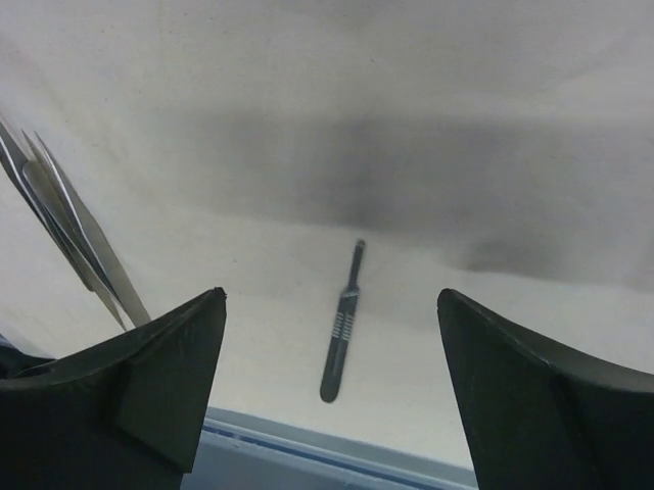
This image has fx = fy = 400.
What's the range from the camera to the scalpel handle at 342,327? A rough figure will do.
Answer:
approximately 21 cm
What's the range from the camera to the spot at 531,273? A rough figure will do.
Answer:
approximately 16 cm
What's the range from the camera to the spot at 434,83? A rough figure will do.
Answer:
approximately 12 cm
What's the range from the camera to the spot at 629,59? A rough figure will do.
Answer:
approximately 11 cm
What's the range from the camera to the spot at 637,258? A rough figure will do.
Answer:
approximately 14 cm
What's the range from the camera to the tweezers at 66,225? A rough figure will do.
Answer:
approximately 22 cm
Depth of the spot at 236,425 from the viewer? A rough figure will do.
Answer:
approximately 33 cm
